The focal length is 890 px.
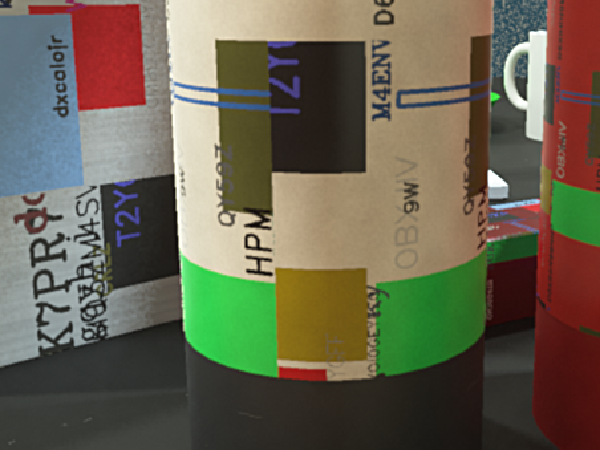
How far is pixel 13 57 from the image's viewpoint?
1.040 feet

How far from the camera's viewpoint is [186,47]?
22.1cm

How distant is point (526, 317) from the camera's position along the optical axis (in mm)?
367

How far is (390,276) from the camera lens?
0.712 ft

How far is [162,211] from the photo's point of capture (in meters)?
0.364

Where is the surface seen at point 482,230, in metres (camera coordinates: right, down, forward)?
(0.050, 0.002, 0.238)

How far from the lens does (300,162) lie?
209 mm

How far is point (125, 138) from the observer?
348 millimetres

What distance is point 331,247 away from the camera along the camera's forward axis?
0.213 m

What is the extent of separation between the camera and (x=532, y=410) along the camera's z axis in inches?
11.18
